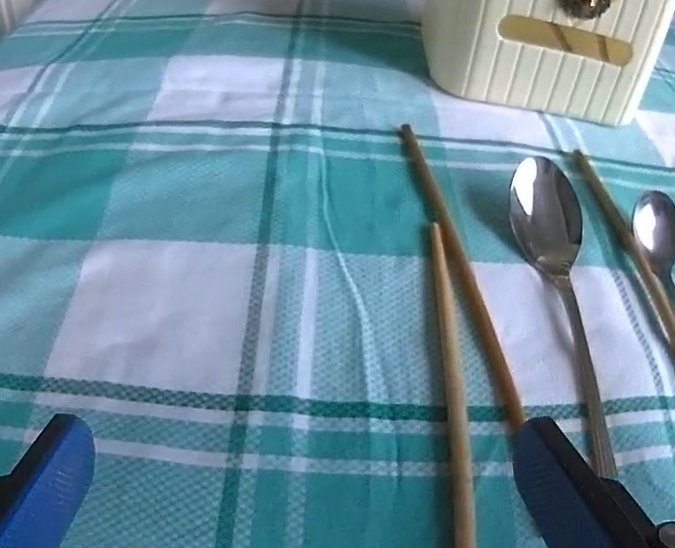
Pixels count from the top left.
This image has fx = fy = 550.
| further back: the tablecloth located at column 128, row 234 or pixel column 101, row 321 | tablecloth located at column 128, row 234 |
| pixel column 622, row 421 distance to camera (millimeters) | 197 |
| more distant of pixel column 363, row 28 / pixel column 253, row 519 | pixel column 363, row 28 |
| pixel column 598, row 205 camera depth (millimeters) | 289 |
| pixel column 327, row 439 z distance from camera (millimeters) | 187 |
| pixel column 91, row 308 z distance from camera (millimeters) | 212 |
